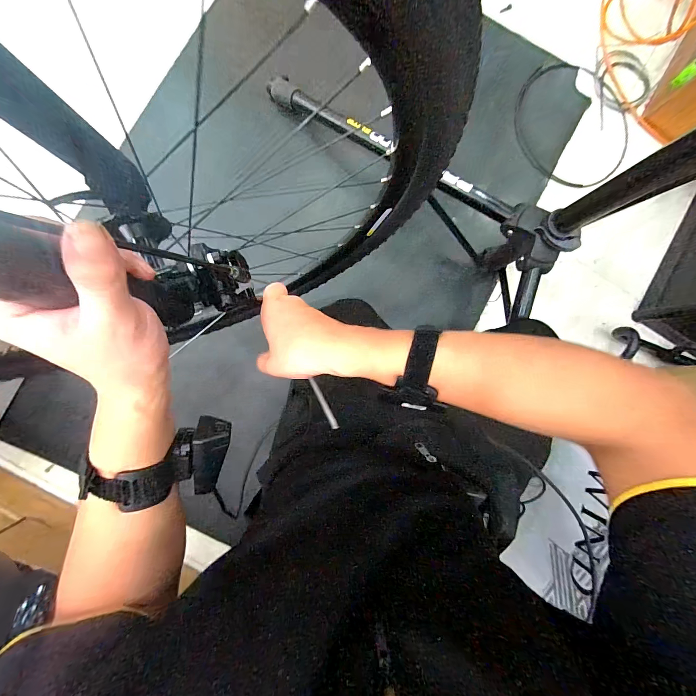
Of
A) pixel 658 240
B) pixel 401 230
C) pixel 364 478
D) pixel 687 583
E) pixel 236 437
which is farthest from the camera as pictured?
pixel 658 240

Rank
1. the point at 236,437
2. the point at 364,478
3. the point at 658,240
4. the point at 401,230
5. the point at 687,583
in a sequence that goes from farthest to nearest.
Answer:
the point at 658,240 > the point at 401,230 > the point at 236,437 > the point at 364,478 > the point at 687,583

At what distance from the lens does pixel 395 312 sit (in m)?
0.880

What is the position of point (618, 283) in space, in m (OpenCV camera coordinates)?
(0.757, -0.180, 0.861)

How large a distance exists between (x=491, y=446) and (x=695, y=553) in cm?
20.0

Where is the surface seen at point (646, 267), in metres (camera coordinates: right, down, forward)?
(0.851, -0.228, 0.879)

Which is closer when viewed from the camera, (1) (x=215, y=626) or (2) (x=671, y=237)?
(1) (x=215, y=626)

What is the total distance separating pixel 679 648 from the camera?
200 mm

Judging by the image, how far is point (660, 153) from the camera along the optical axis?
15.88 inches

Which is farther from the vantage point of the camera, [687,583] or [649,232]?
[649,232]

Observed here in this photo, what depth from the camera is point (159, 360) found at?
20.2 cm

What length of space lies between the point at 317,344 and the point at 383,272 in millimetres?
629

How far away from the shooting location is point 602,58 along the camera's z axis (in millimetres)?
887

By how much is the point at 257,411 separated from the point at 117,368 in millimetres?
577

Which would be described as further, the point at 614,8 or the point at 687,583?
the point at 614,8

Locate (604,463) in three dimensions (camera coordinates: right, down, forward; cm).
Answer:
(18.0, 8.2, 21.7)

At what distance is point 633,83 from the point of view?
0.899 m

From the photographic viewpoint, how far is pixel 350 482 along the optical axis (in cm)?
43.5

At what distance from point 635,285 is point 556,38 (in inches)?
29.85

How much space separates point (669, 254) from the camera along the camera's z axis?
34.69 inches

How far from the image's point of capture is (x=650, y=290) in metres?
0.864

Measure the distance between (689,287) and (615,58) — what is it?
0.695 m

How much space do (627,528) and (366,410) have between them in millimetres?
286
